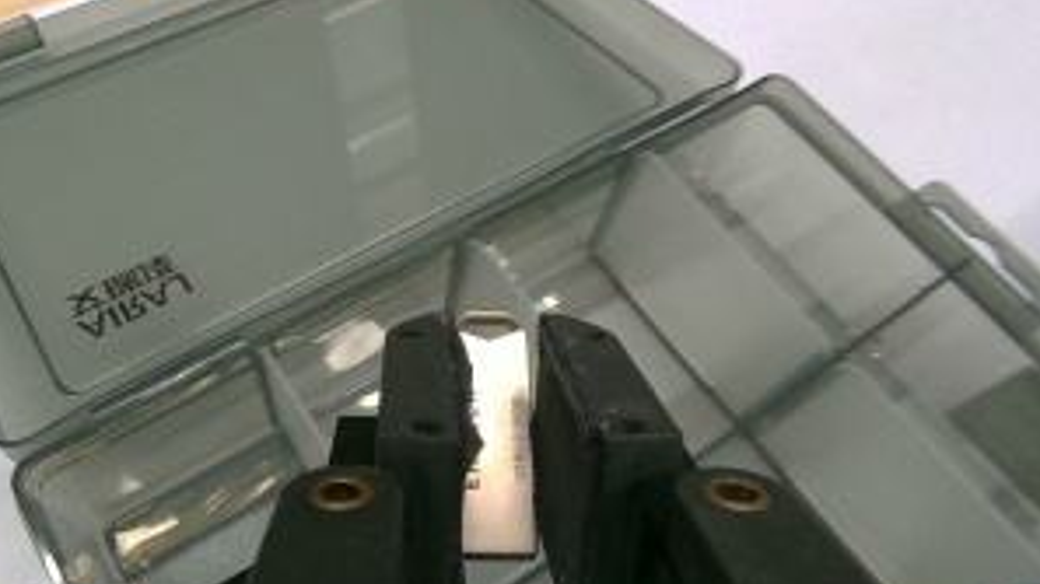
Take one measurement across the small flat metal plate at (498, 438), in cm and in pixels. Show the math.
Real size ≈ 2.8 cm
Edges: (493, 341), (500, 554)
Size in pixels = sqrt((500 - 493)^2 + (554 - 341)^2) = 213 px
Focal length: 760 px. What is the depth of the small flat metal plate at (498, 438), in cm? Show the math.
Distance from the camera = focal length * real size / size in pixels = 760 * 2.8 / 213 = 10.0 cm
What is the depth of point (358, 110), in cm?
22.4
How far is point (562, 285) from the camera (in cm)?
20.6
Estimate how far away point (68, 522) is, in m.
0.136
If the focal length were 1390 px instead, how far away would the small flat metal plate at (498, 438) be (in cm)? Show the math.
Distance from the camera = focal length * real size / size in pixels = 1390 * 2.8 / 213 = 18.3 cm
